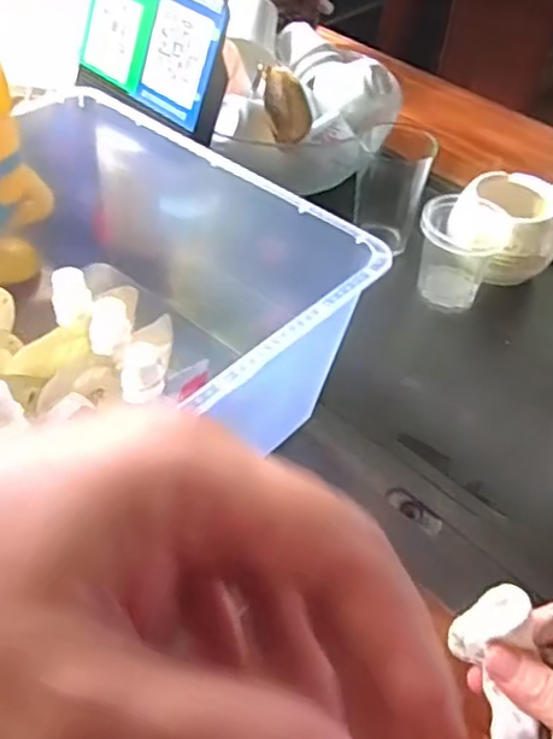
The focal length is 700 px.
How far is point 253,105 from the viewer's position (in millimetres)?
617

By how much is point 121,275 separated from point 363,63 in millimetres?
314

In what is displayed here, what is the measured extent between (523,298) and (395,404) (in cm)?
19.1

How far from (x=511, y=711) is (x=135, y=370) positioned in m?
0.236

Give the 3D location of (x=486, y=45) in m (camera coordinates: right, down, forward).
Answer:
(0.381, -0.589, 1.262)

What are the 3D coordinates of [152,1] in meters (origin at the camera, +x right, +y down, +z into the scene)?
(-0.093, -0.275, 0.520)

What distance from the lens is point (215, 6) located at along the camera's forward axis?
49.5 centimetres

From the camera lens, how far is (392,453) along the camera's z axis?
1.687 feet

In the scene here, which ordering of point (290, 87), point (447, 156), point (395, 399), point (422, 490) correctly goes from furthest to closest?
point (447, 156)
point (290, 87)
point (395, 399)
point (422, 490)

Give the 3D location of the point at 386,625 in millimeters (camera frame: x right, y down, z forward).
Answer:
(22, 51, 138)

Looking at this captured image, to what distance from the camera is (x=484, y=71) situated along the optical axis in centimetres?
129.0

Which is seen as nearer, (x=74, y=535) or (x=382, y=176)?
(x=74, y=535)

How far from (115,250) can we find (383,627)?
532 millimetres

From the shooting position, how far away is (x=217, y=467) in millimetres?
133

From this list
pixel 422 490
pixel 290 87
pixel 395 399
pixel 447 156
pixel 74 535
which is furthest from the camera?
pixel 447 156

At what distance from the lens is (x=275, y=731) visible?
0.123 m

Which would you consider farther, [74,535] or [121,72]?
[121,72]

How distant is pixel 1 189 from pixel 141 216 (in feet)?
0.368

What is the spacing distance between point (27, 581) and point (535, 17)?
4.528ft

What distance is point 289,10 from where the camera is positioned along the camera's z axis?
0.825m

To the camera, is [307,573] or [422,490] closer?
[307,573]

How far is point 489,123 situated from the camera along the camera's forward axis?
33.06 inches

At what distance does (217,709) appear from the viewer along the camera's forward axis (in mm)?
122
